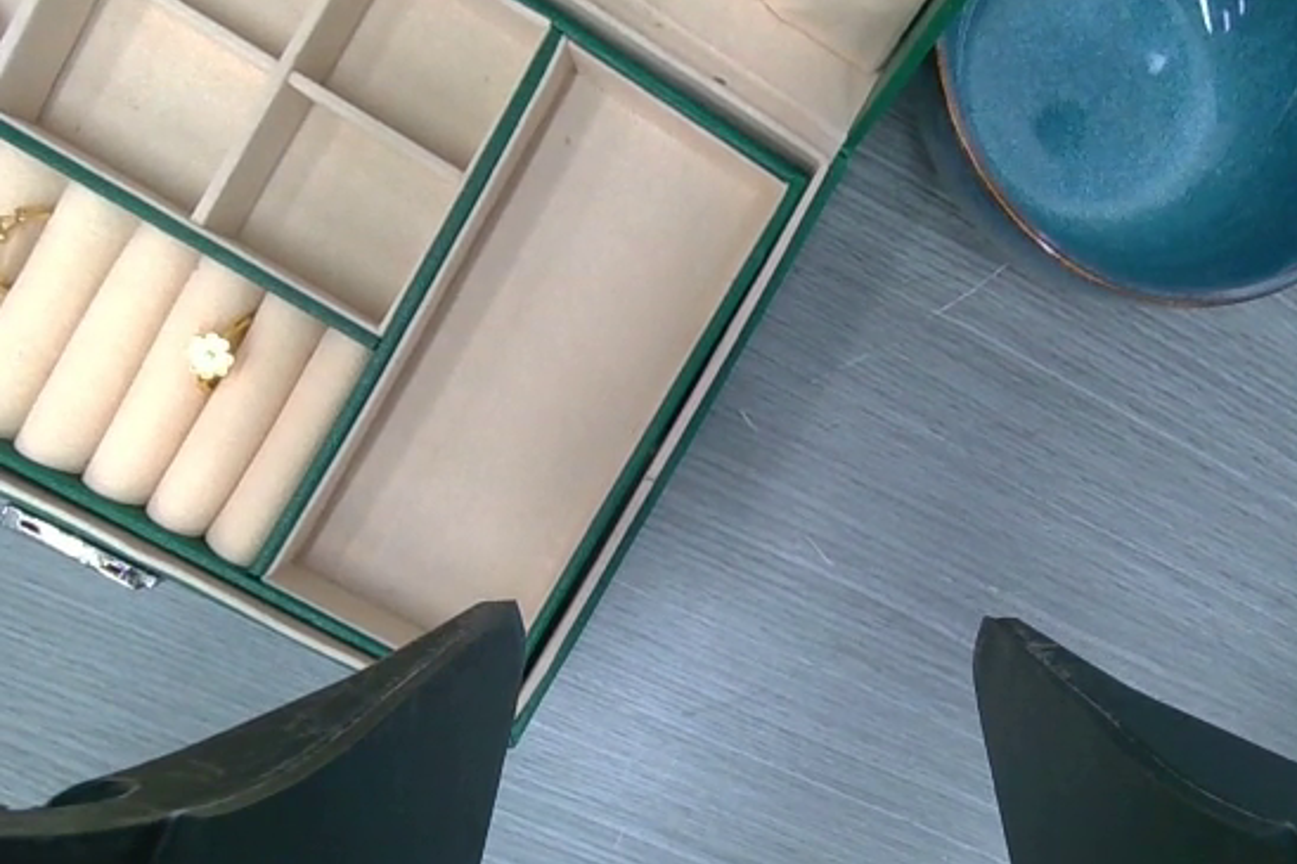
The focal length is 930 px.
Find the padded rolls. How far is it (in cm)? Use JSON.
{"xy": [273, 465], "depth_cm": 22.1}
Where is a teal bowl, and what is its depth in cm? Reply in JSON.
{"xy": [1196, 98], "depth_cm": 28.1}
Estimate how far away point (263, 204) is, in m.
0.225
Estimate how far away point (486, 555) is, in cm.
24.5
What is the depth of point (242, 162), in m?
0.211
